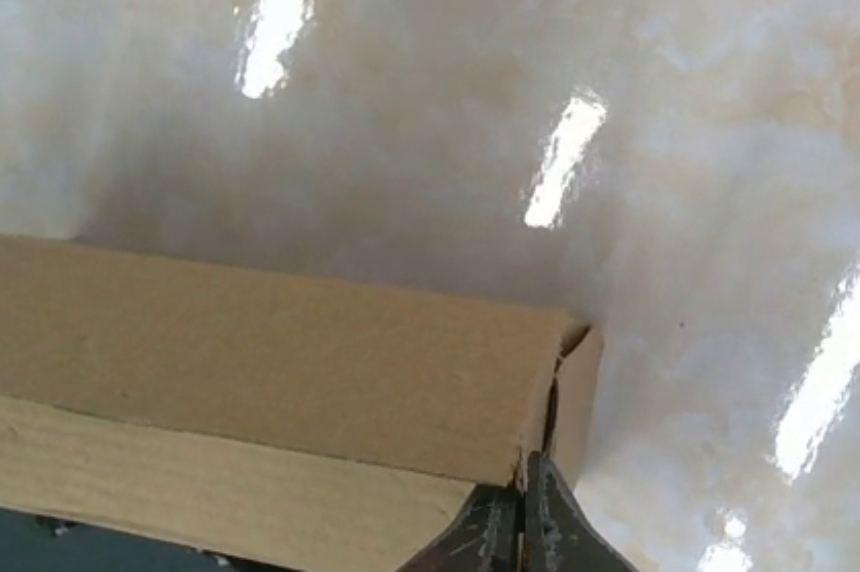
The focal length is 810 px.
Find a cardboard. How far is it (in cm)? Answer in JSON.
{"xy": [278, 419], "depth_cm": 14.0}
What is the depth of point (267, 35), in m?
0.24
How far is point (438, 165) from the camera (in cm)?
24.3
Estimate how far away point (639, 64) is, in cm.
22.7
